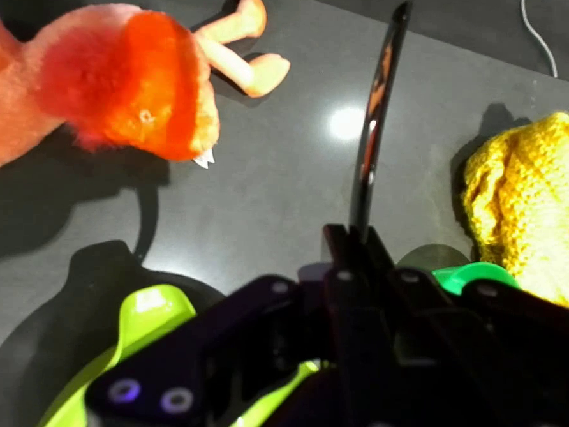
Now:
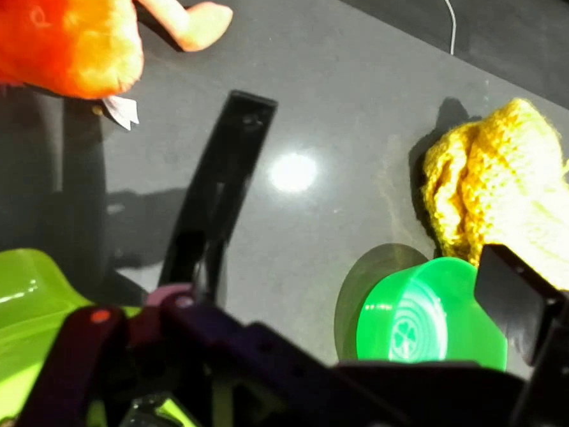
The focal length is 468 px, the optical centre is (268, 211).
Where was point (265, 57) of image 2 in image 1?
[317, 88]
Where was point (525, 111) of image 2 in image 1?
[564, 124]
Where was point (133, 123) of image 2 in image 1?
[209, 163]
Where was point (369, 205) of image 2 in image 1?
[410, 211]
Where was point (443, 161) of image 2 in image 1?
[481, 172]
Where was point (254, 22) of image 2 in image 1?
[308, 57]
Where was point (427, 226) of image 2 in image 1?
[466, 227]
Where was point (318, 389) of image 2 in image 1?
on the gripper
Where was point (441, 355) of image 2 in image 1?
hidden
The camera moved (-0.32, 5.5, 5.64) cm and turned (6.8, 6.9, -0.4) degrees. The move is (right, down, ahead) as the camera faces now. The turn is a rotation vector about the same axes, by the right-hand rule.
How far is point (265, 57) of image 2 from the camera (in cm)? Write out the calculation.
Same point in image 1: (317, 88)
Lens distortion: small
Without the rotation = (317, 88) rotated by (-6.8, -6.9, 0.4) degrees = (261, 147)
Parallax in y = 147 - 57 = 90 px
Pixels from centre = 147 - 211 = -64 px
Depth = (focal length * move down - pixels from centre * move ahead) / parallax = (468 * 5.5 - (-64) * 5.64) / 90 = (2574 - (-360.96)) / 90 = 2934.96 / 90 = 32.6 cm
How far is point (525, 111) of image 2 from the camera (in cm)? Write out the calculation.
Same point in image 1: (564, 124)
Lens distortion: small
Without the rotation = (564, 124) rotated by (-6.8, -6.9, 0.4) degrees = (487, 186)
Parallax in y = 186 - 111 = 75 px
Pixels from centre = 186 - 211 = -25 px
Depth = (focal length * move down - pixels from centre * move ahead) / parallax = (468 * 5.5 - (-25) * 5.64) / 75 = (2574 - (-141)) / 75 = 2715 / 75 = 36.2 cm
